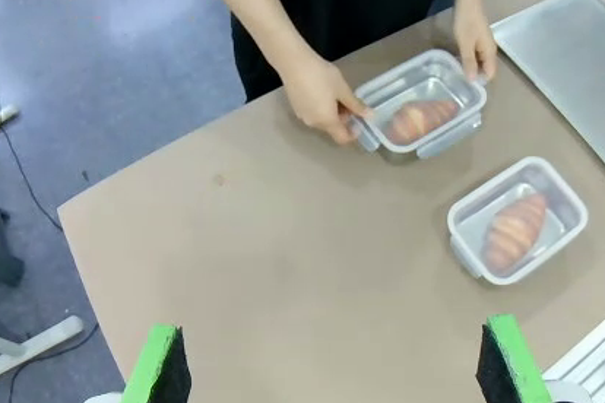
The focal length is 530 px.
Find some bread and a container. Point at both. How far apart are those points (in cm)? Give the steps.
Bread: pixel (518, 222), depth ≈ 72.1 cm
Container: pixel (472, 215), depth ≈ 76.2 cm
Offset in the image plane ≈ 5.7 cm
Depth offset = 76.2 − 72.1 = 4.1 cm
Distance = √(offset in the image plane² + depth offset²) = √(5.7² + 4.1²) = 7.0 cm
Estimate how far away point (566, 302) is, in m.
0.71
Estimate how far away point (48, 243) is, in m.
1.71
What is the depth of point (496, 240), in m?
0.73
